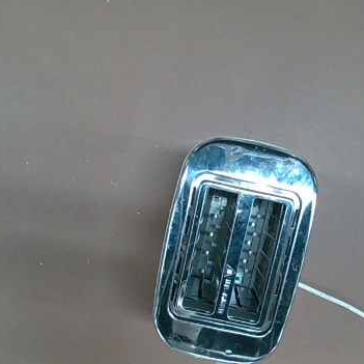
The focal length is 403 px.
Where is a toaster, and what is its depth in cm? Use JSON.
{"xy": [235, 249], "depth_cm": 43.4}
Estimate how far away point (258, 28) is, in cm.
57.2
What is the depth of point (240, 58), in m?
0.578
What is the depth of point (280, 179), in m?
0.419
